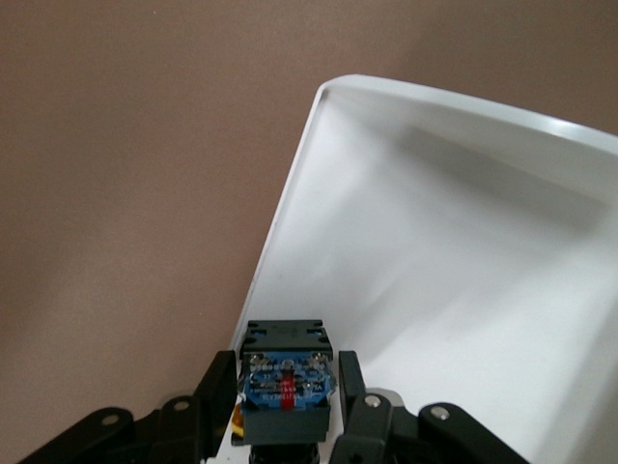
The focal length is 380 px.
- Depth-wise, the button at (286, 383) or the point at (454, 49): which comes first?
- the button at (286, 383)
- Give the depth of the point at (319, 217) relative to the camera.
- 179 mm
- Compare the depth of the point at (376, 99) and the point at (237, 279). Which is farther?
- the point at (237, 279)
- i need the depth for the point at (258, 366)
- 138 mm
- depth of the point at (111, 59)
- 268 mm
- Along the viewing direction, how far away is the point at (172, 310)?
- 310 mm
